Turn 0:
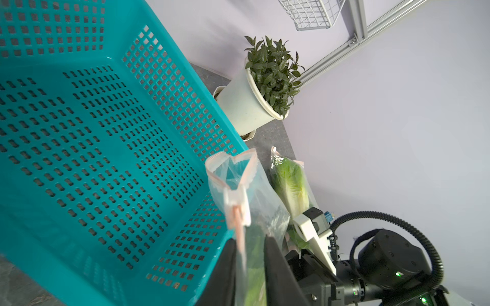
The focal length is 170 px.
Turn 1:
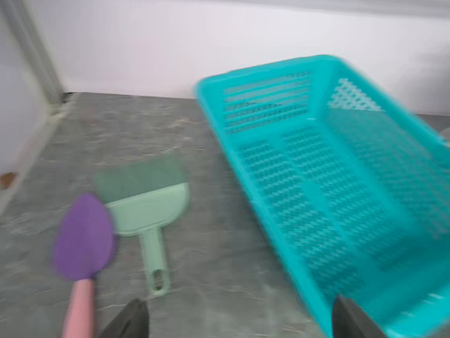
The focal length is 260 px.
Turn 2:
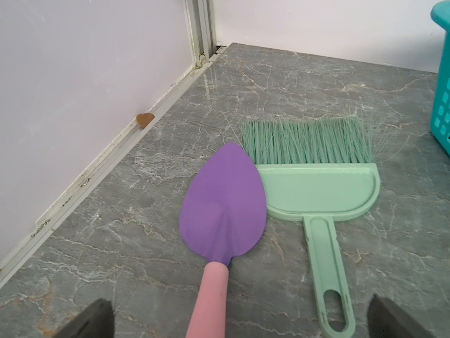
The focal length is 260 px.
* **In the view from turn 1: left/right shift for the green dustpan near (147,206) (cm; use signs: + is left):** 12.1
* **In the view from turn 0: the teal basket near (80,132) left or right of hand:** left
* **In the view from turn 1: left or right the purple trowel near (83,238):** left
